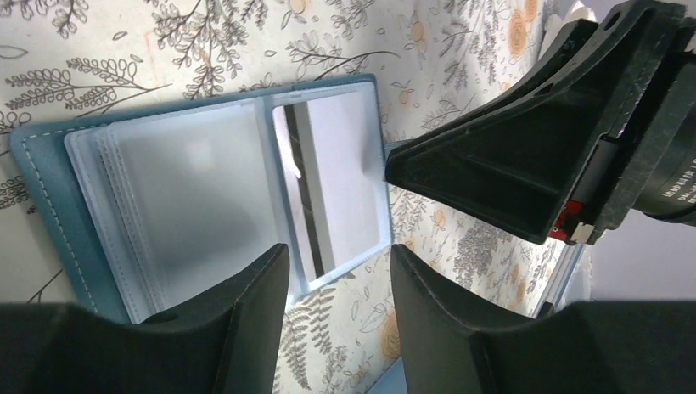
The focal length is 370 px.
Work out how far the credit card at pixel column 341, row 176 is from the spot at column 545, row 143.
9.4 cm
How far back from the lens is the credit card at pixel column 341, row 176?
18.6 cm
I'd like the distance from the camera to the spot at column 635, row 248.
61.6 cm
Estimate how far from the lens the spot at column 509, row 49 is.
32.6 cm
